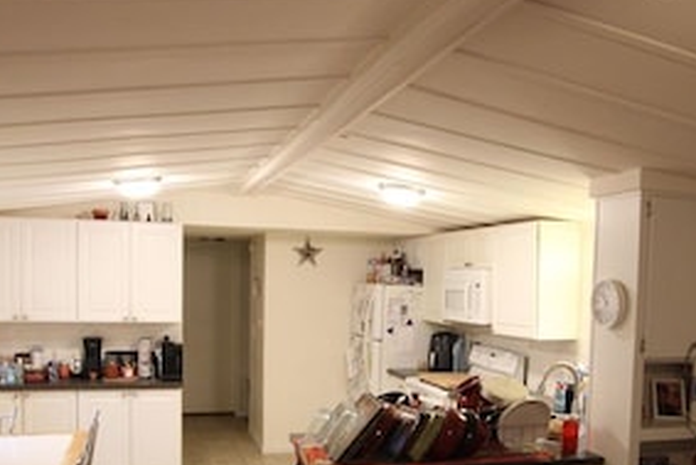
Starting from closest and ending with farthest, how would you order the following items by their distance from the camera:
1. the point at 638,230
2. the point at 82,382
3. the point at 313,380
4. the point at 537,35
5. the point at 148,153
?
the point at 537,35 → the point at 638,230 → the point at 148,153 → the point at 82,382 → the point at 313,380

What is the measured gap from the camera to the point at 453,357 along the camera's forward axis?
605 centimetres

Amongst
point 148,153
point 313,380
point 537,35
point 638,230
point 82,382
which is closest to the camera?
point 537,35

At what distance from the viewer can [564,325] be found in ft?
15.0

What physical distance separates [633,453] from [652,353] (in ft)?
1.54

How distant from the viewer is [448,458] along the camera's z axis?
319 cm

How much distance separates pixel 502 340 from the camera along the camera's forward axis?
219 inches

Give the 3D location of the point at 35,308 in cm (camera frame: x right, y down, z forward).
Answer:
(-235, 60, 548)

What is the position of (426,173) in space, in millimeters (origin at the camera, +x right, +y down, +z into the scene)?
(437, -303, 4048)

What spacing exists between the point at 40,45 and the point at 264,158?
101 inches

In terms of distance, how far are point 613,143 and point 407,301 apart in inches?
141

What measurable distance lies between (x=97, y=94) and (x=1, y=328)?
3.94m

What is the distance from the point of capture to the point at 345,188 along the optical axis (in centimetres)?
529

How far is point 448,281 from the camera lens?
227 inches

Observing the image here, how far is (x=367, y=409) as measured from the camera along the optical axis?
317 cm

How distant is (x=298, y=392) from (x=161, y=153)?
3639mm

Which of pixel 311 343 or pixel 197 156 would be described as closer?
pixel 197 156

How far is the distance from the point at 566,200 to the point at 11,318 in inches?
160

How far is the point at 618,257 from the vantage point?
10.8 ft

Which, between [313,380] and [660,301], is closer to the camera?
[660,301]

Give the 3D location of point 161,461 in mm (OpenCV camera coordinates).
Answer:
(-1472, 1816, 5521)

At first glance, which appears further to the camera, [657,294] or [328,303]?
[328,303]

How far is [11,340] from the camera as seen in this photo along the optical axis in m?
5.71
